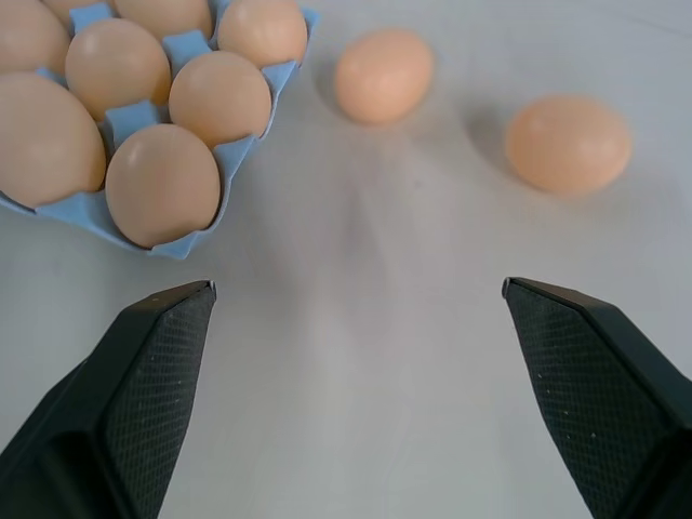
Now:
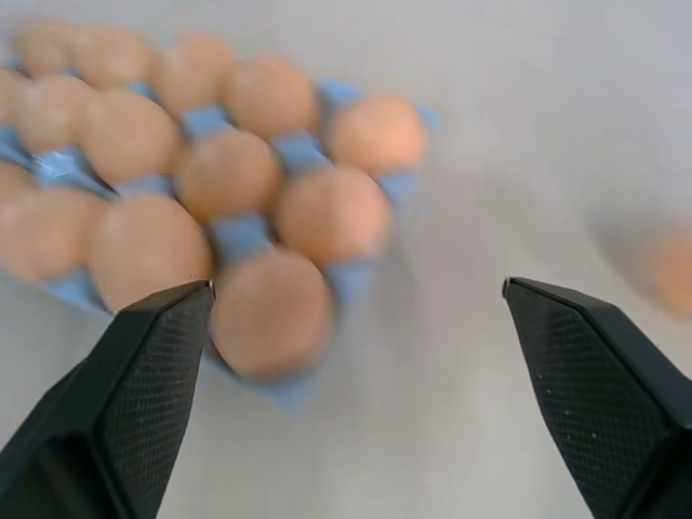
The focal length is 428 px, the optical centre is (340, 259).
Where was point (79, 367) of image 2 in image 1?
on the gripper
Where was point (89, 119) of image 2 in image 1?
out of view
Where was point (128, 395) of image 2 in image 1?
on the gripper
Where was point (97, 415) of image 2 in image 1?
on the gripper
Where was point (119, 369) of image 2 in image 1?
on the gripper
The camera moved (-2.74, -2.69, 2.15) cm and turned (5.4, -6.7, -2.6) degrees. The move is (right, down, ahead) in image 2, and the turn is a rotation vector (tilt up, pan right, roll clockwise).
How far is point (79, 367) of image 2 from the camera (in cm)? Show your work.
Match in image 1: it moves with the camera, so can't triangulate
Depth: about 6.2 cm
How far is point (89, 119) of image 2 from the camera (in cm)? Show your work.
Match in image 1: out of view, so can't triangulate
Depth: about 18.3 cm
